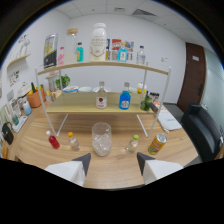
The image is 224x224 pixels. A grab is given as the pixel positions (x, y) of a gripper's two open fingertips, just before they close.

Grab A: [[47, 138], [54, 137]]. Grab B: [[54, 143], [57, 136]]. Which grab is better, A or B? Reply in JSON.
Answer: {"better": "A", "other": "misses"}

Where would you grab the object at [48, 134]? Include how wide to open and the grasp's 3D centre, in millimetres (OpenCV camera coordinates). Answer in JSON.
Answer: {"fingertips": [[49, 142], [52, 133]], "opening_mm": 52, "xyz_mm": [-260, 105, 290]}

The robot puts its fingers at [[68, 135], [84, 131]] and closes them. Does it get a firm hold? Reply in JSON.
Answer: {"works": false, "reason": "slips"}

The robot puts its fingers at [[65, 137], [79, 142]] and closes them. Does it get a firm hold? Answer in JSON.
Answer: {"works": true}

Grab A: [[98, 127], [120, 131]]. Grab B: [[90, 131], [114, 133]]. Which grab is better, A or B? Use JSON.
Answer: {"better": "B", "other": "slips"}

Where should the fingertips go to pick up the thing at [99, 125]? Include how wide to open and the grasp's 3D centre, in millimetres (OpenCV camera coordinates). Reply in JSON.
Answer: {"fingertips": [[89, 135], [113, 134]], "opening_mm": 83, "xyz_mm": [-35, 76, 285]}

